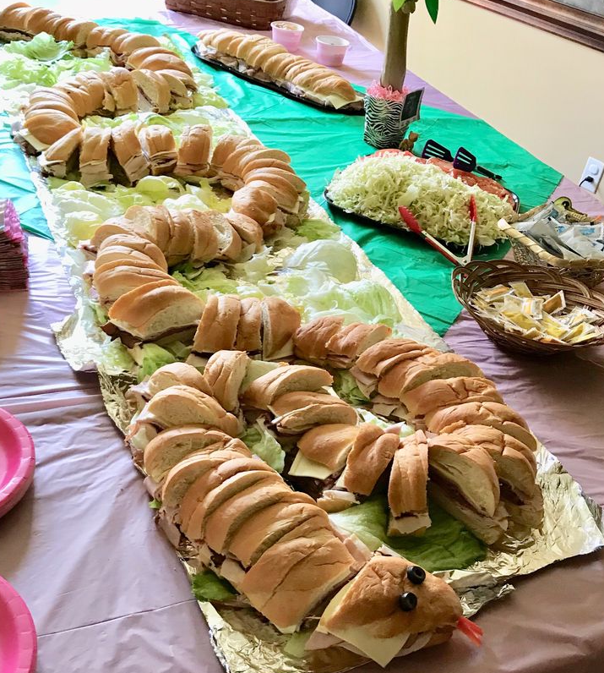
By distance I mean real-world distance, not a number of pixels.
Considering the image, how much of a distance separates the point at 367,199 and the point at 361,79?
4.26 ft

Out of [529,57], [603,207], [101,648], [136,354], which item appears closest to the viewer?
[101,648]

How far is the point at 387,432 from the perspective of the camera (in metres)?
1.11

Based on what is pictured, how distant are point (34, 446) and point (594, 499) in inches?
37.2

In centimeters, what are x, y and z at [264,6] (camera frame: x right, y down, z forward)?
(-18, -159, 335)

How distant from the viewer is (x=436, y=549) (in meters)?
1.03

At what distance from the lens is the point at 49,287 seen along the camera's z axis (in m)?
1.55

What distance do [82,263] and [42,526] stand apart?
0.73 m

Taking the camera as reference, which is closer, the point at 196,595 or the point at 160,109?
the point at 196,595

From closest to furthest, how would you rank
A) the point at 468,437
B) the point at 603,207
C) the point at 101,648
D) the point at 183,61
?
1. the point at 101,648
2. the point at 468,437
3. the point at 603,207
4. the point at 183,61

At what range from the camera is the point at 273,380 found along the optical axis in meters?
1.19

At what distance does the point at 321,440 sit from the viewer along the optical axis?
1.10m

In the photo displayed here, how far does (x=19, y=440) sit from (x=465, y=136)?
2.10 m

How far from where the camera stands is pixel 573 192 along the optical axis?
2339 mm

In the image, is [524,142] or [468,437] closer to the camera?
[468,437]

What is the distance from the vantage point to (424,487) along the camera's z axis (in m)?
1.01

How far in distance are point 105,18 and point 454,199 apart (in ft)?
7.07

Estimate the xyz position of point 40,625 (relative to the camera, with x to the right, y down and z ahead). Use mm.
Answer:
(-331, 365, 877)

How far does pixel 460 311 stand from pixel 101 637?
111 cm

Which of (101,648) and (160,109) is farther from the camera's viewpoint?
(160,109)

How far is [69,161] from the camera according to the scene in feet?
6.32

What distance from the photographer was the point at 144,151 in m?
1.96

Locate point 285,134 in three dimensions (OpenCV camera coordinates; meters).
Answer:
(-0.06, -0.71, 2.45)
